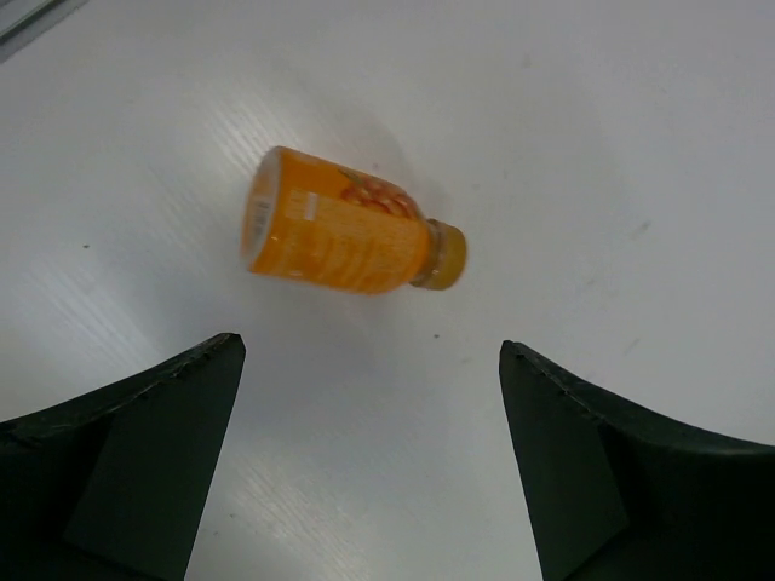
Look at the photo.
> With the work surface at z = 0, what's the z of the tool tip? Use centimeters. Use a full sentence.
The fingertips are 14.5 cm off the work surface.
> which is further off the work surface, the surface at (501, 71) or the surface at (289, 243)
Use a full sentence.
Of the surface at (501, 71) and the surface at (289, 243), the surface at (289, 243) is higher.
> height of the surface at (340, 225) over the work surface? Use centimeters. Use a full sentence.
Relative to the work surface, the height of the surface at (340, 225) is 6.8 cm.
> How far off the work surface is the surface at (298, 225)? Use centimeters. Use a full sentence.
Relative to the work surface, the height of the surface at (298, 225) is 7.2 cm.
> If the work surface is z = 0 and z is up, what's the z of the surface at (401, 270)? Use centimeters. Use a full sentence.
The surface at (401, 270) is 5.5 cm above the work surface.
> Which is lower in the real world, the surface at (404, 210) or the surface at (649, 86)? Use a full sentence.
The one that's lower is the surface at (649, 86).
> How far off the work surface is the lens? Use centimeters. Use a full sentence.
The lens's height over the work surface is 28.6 cm.
